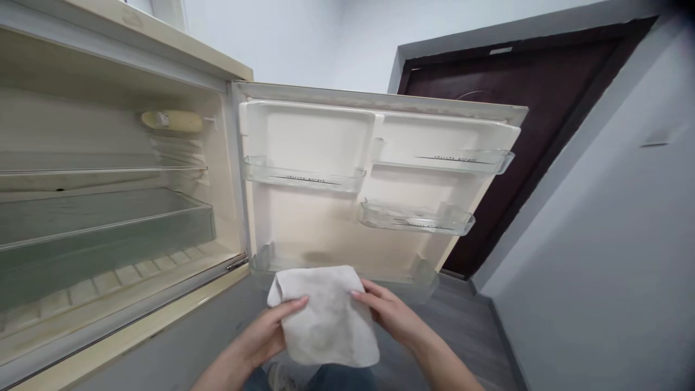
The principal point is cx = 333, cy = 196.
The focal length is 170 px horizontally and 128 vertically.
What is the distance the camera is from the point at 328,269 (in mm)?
279

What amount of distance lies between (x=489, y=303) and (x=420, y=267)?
1511 mm

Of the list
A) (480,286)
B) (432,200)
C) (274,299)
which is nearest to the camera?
(274,299)

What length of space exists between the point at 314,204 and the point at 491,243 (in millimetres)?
1656

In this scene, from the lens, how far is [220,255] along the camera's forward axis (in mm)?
492

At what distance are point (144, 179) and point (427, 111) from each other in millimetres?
913

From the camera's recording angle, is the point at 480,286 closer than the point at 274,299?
No

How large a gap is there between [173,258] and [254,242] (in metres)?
0.306

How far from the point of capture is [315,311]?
242 mm

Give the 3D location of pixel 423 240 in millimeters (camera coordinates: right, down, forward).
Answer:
(227, 148, 424)

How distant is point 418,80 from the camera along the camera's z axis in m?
1.133

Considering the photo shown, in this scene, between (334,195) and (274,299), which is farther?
(334,195)

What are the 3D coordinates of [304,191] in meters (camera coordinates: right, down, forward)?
(-0.065, -0.013, 0.374)

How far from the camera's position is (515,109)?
0.927 ft

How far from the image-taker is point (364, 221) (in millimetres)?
308

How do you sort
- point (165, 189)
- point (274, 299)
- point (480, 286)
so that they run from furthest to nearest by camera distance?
1. point (480, 286)
2. point (165, 189)
3. point (274, 299)

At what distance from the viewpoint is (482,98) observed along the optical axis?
1.026 m

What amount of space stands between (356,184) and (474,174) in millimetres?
207

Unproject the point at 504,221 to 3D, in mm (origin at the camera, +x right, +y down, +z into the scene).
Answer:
(1239, 247, 1222)

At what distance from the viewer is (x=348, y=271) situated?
28.0cm

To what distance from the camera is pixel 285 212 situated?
404 mm

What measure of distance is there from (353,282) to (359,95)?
0.404 metres
